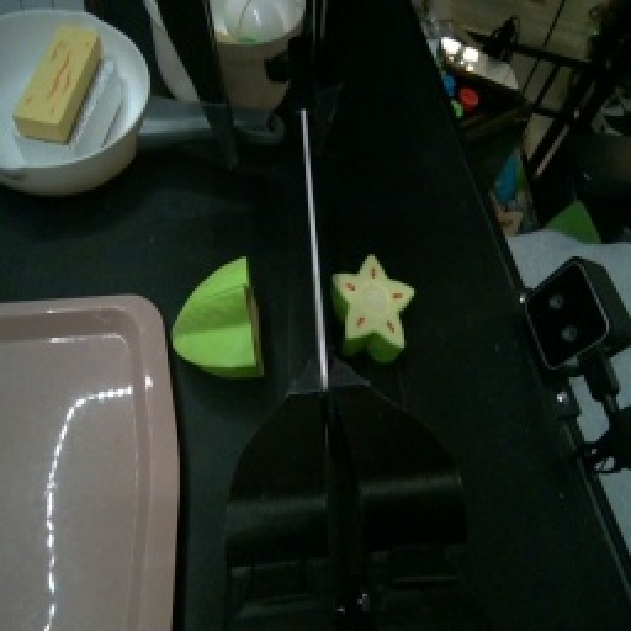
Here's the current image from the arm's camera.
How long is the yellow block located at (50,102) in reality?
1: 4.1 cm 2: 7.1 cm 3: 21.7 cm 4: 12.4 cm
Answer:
2: 7.1 cm
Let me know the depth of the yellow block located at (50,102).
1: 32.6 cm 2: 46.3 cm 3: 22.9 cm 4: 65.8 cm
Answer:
3: 22.9 cm
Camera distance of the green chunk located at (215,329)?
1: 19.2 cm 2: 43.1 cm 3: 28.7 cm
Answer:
1: 19.2 cm
